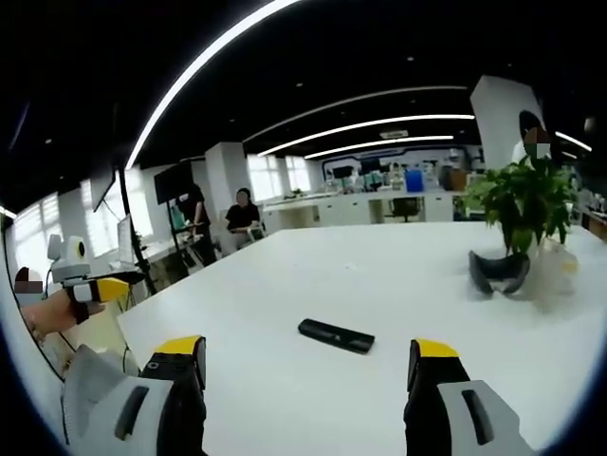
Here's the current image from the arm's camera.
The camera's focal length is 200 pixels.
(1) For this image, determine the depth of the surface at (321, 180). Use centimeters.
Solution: Approx. 535.7 cm.
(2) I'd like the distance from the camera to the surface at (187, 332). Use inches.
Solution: Approx. 15.7 in.
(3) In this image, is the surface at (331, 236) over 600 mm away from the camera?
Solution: Yep.
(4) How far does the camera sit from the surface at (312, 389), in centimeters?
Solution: Approx. 23.4 cm.
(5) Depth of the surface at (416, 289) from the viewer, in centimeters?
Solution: Approx. 42.1 cm.
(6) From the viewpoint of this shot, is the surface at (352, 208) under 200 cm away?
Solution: Nope.
